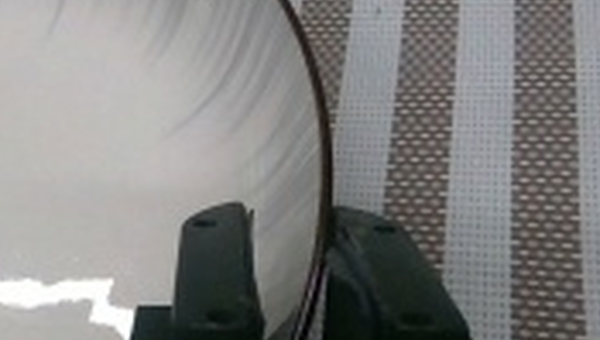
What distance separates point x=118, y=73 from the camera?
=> 6.1 inches, roughly.
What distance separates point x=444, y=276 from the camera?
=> 5.2 inches, roughly.
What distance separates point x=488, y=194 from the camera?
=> 5.5 inches, roughly.
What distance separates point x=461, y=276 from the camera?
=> 5.2 inches, roughly.
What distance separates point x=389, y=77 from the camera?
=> 6.2 inches, roughly.
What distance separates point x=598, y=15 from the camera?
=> 6.4 inches, roughly.
